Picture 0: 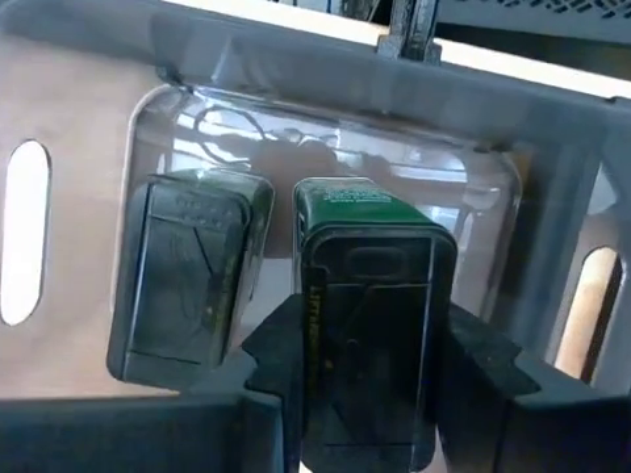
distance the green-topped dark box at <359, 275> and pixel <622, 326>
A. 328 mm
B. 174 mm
B. 174 mm

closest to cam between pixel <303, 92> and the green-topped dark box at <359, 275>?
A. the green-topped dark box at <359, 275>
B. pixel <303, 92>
A. the green-topped dark box at <359, 275>

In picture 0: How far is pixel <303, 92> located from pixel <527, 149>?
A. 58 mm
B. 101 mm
B. 101 mm

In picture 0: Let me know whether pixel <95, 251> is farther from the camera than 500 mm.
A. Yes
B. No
B. No

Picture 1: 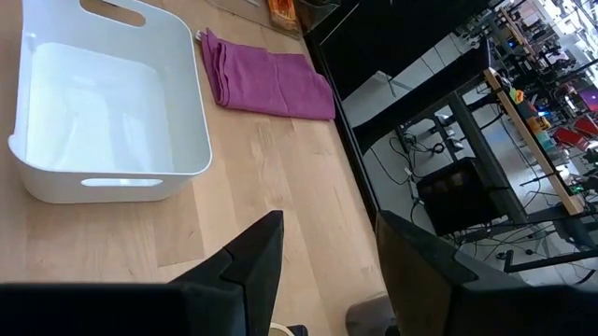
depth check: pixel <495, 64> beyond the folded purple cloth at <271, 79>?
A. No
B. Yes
B. Yes

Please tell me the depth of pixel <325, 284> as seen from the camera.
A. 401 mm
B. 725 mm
A. 401 mm

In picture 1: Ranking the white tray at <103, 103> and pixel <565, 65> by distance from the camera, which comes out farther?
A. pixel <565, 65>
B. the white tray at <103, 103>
A. pixel <565, 65>

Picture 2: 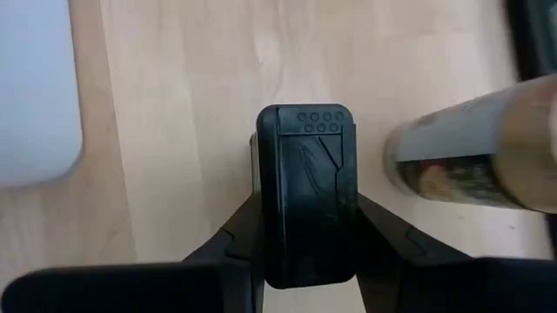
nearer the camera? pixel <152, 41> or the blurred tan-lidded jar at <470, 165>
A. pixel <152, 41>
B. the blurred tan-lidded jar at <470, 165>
B. the blurred tan-lidded jar at <470, 165>

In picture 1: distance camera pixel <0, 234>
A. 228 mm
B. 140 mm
A. 228 mm

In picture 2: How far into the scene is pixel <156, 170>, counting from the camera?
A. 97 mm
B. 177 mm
B. 177 mm

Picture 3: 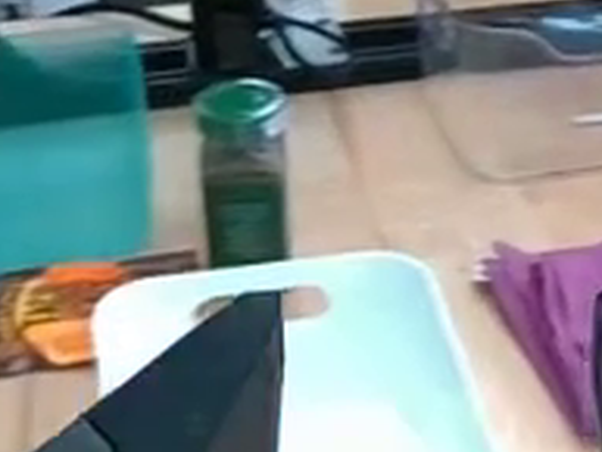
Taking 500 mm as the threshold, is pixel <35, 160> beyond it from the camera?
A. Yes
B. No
A. Yes

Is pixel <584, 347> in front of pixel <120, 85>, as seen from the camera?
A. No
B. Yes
B. Yes

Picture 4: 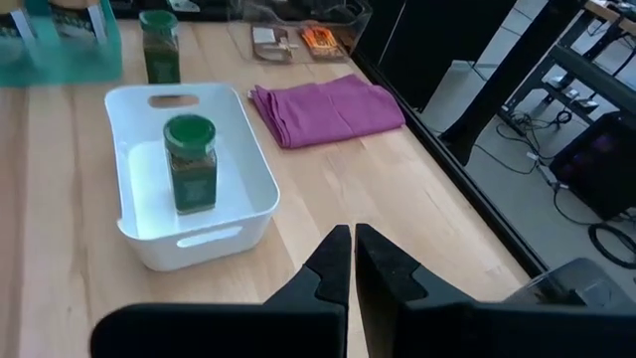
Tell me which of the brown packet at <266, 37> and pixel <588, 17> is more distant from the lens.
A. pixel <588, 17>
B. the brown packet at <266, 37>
A. pixel <588, 17>

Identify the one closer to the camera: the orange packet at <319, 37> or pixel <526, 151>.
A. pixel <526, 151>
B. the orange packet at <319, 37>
B. the orange packet at <319, 37>

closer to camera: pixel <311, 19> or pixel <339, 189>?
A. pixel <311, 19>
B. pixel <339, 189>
B. pixel <339, 189>

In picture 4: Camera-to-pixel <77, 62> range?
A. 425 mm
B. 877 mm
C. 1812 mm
A. 425 mm

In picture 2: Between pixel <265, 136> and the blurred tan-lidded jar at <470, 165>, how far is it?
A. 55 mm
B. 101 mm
B. 101 mm

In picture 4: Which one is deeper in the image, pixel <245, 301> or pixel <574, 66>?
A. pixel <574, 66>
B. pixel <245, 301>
A. pixel <574, 66>

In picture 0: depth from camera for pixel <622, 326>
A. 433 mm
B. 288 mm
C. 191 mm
C. 191 mm

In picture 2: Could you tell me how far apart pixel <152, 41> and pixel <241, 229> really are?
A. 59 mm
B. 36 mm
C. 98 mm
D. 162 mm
D. 162 mm

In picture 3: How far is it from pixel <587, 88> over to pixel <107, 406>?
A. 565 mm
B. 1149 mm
A. 565 mm

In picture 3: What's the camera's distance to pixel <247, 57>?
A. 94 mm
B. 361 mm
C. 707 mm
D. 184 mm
C. 707 mm

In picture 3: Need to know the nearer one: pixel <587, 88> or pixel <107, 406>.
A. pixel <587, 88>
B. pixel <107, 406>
B. pixel <107, 406>

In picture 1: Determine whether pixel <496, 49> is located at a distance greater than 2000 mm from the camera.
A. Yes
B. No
A. Yes

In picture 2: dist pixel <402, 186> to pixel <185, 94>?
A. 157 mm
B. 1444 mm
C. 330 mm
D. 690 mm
A. 157 mm

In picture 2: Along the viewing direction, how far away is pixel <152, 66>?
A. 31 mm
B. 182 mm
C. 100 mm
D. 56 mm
B. 182 mm

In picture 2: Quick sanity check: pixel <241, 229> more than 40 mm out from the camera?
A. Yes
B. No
A. Yes

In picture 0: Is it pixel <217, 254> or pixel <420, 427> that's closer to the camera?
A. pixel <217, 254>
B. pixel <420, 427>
B. pixel <420, 427>

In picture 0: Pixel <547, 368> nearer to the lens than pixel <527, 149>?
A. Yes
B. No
A. Yes

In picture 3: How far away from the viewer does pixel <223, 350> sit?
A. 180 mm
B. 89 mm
B. 89 mm

